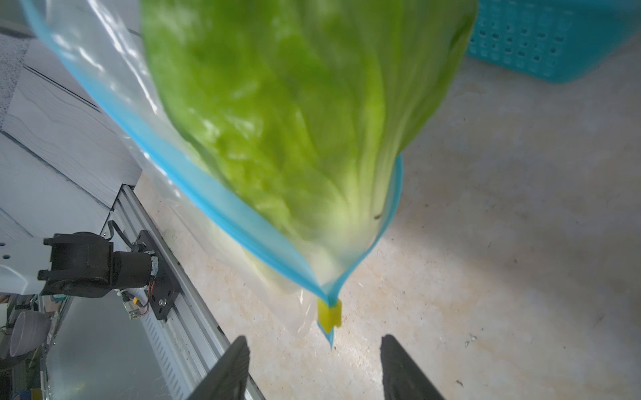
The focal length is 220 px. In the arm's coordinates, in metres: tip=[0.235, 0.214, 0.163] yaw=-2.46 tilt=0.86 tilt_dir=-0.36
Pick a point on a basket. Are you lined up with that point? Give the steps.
Basket: pixel (548, 39)
Going straight down, the gripper lands at: (394, 303)
Offset right in the picture ≈ 0.123 m
Offset up in the picture ≈ 0.166 m
Picture right, in the arm's axes = (cos(yaw), sin(yaw)) = (cos(-2.46), sin(-2.46)) = (-0.777, -0.630)
Picture up, in the arm's axes = (-sin(yaw), cos(yaw)) = (0.630, -0.777)
Move = offset right * picture right + offset up * picture up = 0.123 * (-0.777, -0.630) + 0.166 * (0.630, -0.777) = (0.009, -0.206) m
New position = tip + move = (0.235, 0.214) + (0.009, -0.206) = (0.244, 0.008) m
Distance to move = sqrt(0.009^2 + (-0.206)^2) = 0.206 m
Lined up (within 0.02 m)? 0.206 >= 0.02, so no
